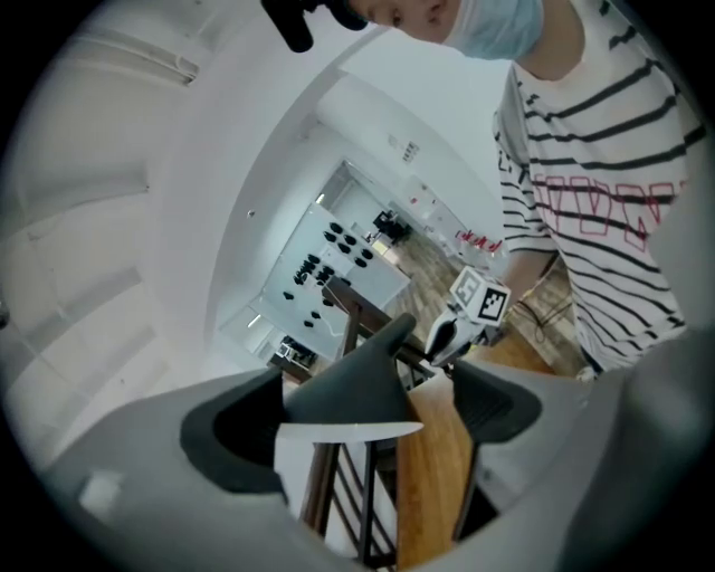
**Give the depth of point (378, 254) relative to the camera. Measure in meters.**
3.36 metres

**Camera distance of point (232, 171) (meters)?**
0.90 metres

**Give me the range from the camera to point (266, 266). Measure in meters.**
3.60 metres

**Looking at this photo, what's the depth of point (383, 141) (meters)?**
1.50 metres

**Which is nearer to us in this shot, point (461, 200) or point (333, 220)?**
Point (461, 200)

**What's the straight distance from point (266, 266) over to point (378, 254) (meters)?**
2.58 metres

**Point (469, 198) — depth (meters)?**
1.22 metres

